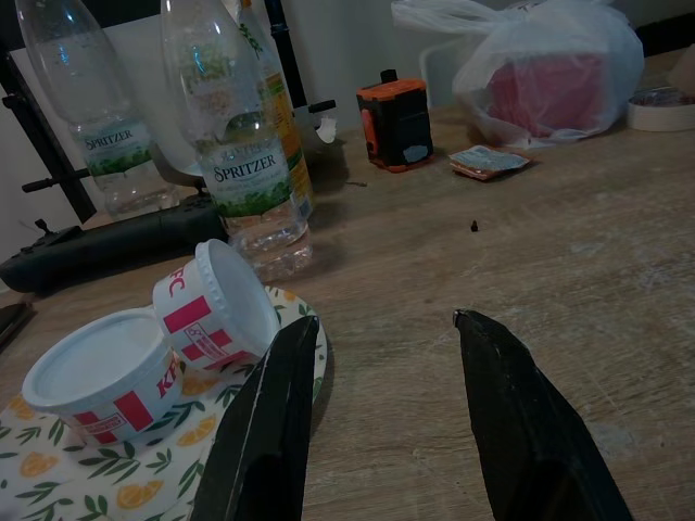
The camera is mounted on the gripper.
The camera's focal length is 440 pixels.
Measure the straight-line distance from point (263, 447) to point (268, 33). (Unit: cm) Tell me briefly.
Close to 36.4 cm.
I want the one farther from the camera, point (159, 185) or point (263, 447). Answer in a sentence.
Point (159, 185) is deeper.
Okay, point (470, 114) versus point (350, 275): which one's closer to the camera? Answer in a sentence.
Point (350, 275) is in front.
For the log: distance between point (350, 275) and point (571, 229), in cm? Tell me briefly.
Just about 16.0 cm.
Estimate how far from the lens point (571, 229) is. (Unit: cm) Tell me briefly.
Depth: 31.0 cm.
